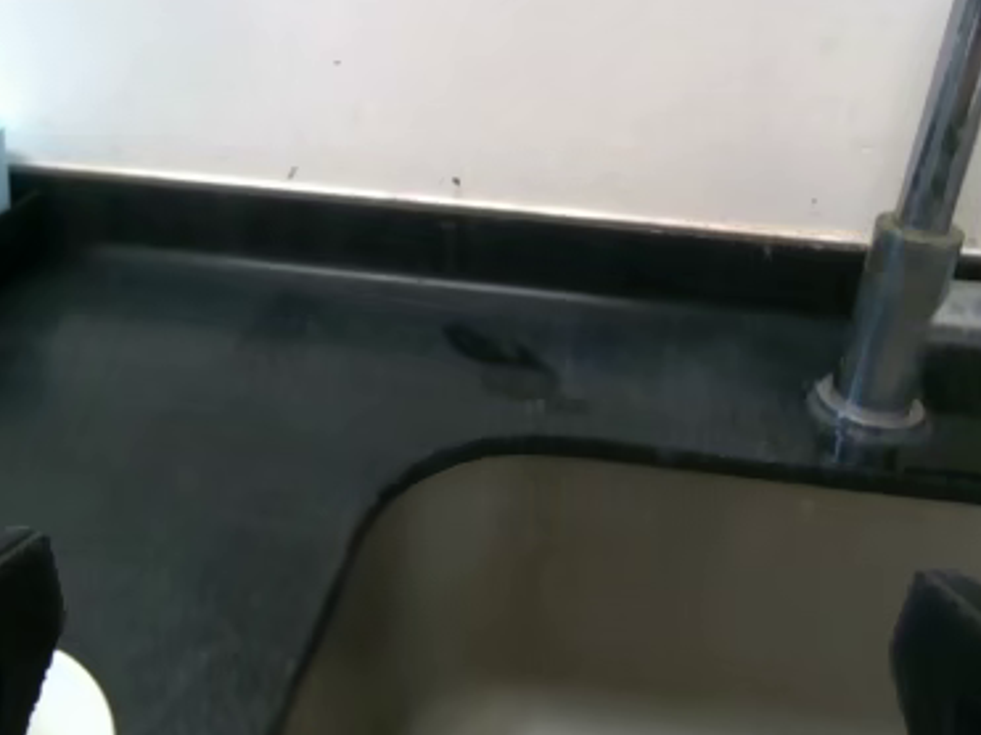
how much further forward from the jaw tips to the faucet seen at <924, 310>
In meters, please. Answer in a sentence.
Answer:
The gripper's remaining advance to be level with the faucet seen at <924, 310> is 0.268 meters.
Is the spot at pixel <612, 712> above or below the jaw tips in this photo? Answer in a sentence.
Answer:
The spot at pixel <612, 712> appears below the jaw tips in the photo.
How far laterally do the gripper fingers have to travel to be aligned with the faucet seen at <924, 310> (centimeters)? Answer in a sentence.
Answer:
The lateral offset of the faucet seen at <924, 310> from the gripper fingertips is 19.4 centimeters right.
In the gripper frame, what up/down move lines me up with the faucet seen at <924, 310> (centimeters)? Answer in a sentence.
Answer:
The gripper's vertical error to the faucet seen at <924, 310>, expressed in its own frame, is 11.3 centimeters down.
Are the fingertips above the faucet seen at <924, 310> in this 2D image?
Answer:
No.
